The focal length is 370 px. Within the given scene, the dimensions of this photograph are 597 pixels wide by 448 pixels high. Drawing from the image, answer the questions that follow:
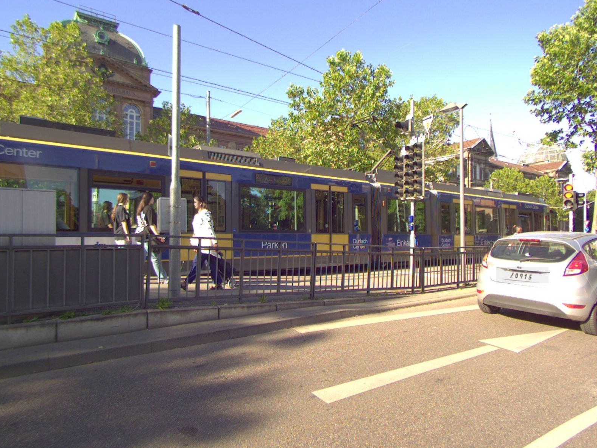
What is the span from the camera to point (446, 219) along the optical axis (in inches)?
619

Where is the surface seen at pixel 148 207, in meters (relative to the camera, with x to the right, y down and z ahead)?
(-2.80, -0.29, 6.80)

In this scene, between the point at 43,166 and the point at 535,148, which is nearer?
the point at 43,166

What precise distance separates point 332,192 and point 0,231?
29.8 feet

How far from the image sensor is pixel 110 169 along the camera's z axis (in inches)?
308

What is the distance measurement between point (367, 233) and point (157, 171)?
7.26 meters

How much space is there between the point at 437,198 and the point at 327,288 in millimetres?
10361

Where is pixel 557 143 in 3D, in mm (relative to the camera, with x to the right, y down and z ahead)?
(12876, -3837, 19381)

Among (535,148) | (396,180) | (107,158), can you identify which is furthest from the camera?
(535,148)

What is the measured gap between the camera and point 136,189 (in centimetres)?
826

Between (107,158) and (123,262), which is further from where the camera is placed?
(107,158)

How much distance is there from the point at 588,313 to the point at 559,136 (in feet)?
56.3

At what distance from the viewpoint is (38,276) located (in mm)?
3999

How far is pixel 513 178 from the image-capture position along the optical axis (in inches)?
2626

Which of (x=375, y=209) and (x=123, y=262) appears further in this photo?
(x=375, y=209)

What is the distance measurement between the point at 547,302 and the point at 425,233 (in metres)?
9.48

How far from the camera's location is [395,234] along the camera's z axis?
13.7 metres

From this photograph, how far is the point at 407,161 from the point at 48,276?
10278 mm

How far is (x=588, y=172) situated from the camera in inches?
717

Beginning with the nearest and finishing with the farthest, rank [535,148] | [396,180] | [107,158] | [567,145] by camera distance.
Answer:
[107,158] → [396,180] → [567,145] → [535,148]

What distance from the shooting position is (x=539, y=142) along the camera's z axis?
65.1 feet

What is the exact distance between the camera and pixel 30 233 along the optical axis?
400 cm

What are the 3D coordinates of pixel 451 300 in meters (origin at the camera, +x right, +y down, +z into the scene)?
(3.00, 1.45, 7.48)
